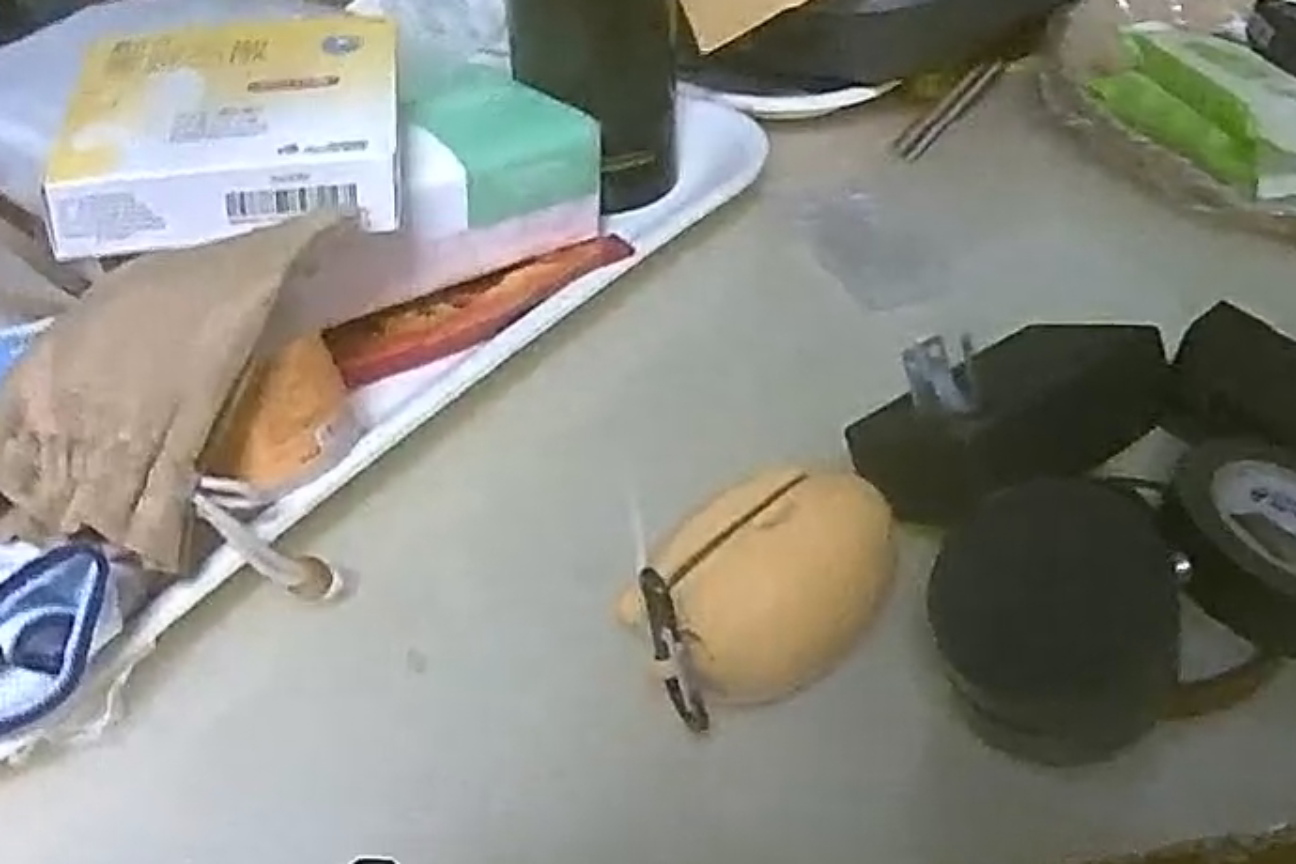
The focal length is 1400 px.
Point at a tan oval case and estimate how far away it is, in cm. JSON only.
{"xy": [769, 583], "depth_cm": 32.9}
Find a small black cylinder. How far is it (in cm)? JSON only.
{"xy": [1257, 385], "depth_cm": 39.8}
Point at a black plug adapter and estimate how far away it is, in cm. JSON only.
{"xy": [1013, 414], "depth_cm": 36.5}
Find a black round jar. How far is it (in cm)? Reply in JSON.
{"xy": [1060, 620], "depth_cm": 30.7}
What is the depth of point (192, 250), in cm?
36.5
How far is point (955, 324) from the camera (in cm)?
48.3
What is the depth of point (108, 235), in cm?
37.6
